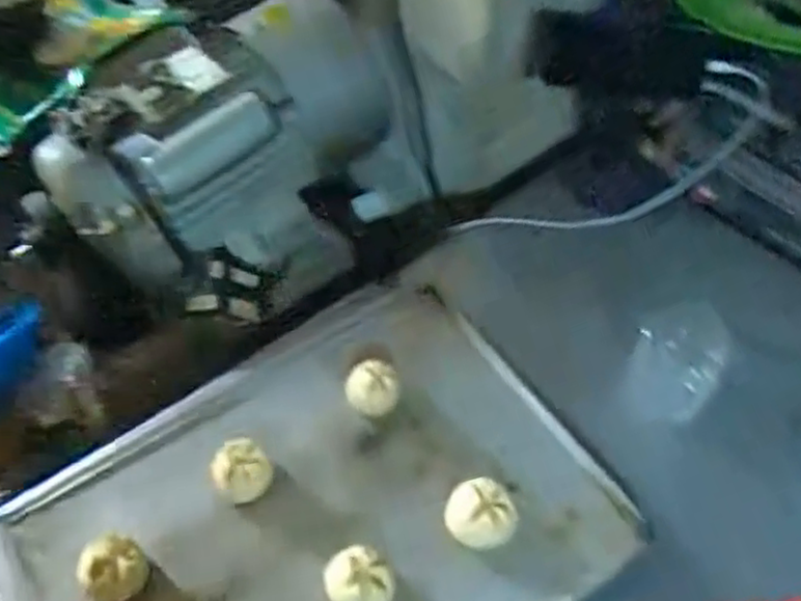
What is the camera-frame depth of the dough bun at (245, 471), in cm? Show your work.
Opposite edges: (241, 437), (241, 505)
Physical span across the line of sight: about 6.0 cm
Apparent span = 505 - 437 = 68 px
Focal length: about 750 px
Distance = focal length * physical span / apparent span = 750 * 6.0 / 68 = 66.2 cm
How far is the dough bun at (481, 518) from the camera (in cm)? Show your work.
Opposite edges: (443, 514), (518, 514)
Physical span across the line of sight: about 6.3 cm
Apparent span = 518 - 443 = 75 px
Distance = focal length * physical span / apparent span = 750 * 6.3 / 75 = 63.0 cm
